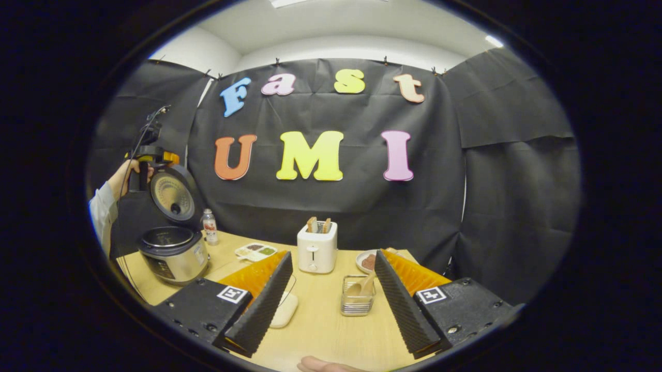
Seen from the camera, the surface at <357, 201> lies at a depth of 83.4 centimeters.
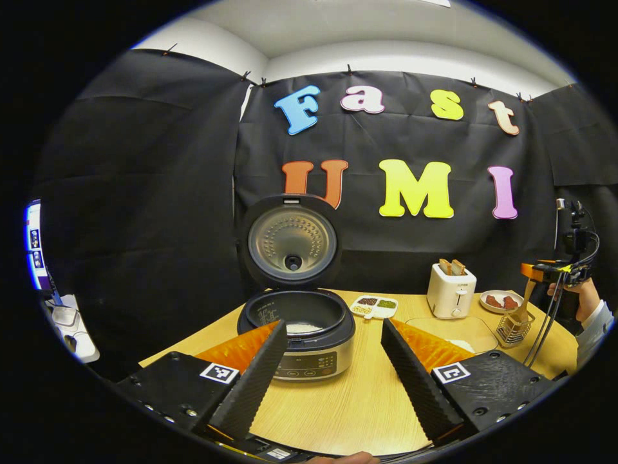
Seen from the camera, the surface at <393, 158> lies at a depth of 83.3 centimeters.
